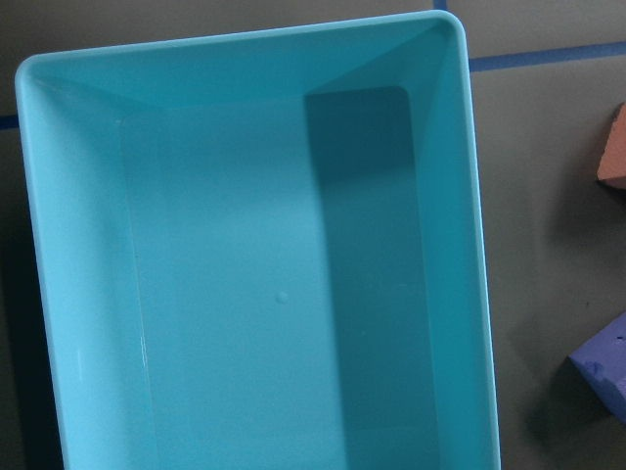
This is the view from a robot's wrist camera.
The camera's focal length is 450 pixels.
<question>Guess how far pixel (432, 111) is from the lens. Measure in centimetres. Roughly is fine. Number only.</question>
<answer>30</answer>
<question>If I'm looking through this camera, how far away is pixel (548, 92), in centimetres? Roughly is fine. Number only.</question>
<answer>34</answer>
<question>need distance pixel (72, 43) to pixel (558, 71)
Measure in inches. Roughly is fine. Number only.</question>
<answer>14</answer>
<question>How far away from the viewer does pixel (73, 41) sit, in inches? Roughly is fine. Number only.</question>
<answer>13</answer>
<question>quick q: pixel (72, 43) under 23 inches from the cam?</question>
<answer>yep</answer>
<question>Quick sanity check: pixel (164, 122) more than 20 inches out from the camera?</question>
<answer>nope</answer>
